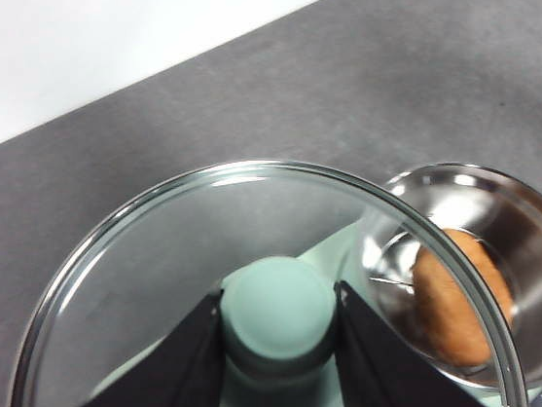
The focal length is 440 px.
For this image, determine the depth of the lid @ [253, 281]. [cm] Number only. 11.0
What is the depth value of pixel [53, 347]? [cm] Number only. 14.7
Compared with pixel [118, 224], is pixel [90, 82] farther from the camera? Write 1 for yes and 0 for no. 1
What's the depth of pixel [5, 260] in this frame? [cm] Number only. 43.4
